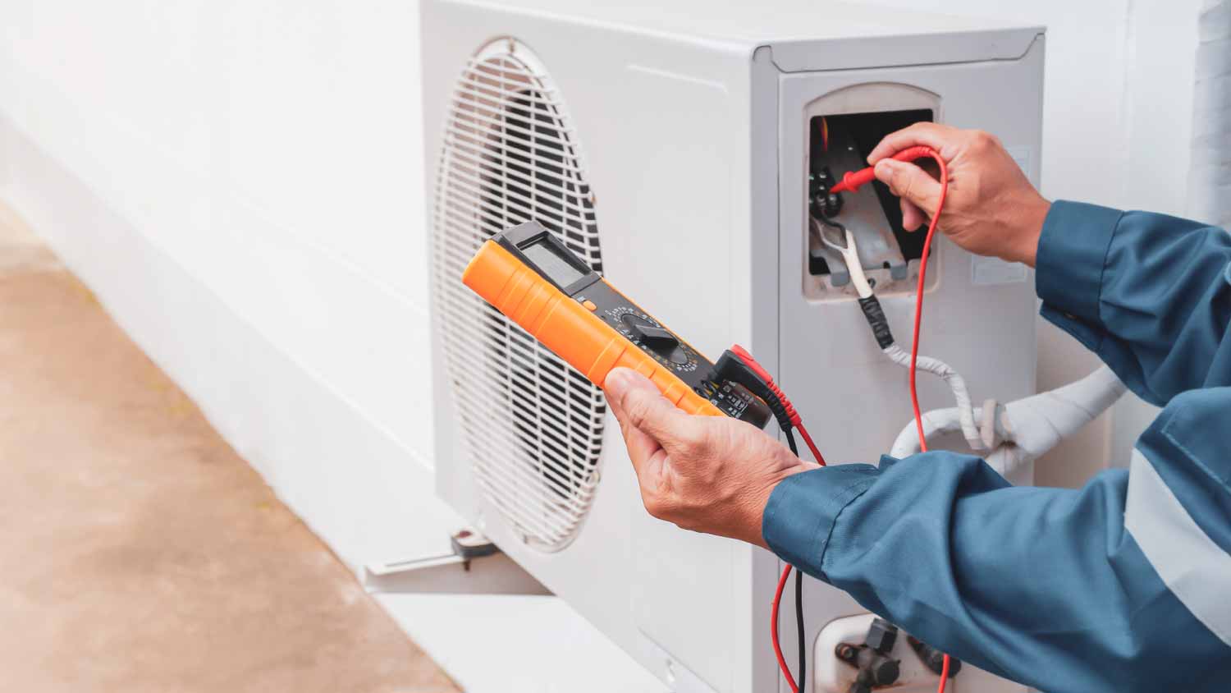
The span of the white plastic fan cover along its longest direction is 1.4 feet.
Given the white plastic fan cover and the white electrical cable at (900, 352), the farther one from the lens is the white plastic fan cover.
